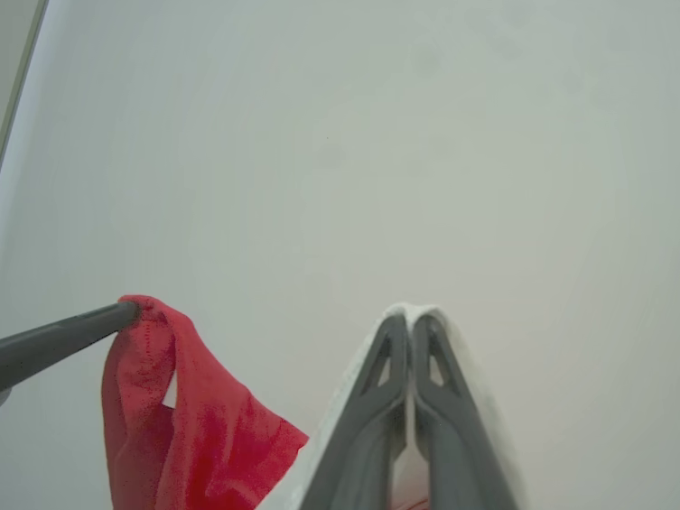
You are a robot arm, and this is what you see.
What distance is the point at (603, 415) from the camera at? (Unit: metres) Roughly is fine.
0.37m

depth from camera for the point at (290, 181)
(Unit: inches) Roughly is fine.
21in

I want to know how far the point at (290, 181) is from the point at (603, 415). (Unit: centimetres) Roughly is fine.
41cm

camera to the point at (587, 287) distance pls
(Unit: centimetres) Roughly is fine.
37cm

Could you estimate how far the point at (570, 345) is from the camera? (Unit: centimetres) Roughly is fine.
38cm

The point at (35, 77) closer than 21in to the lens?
Nope

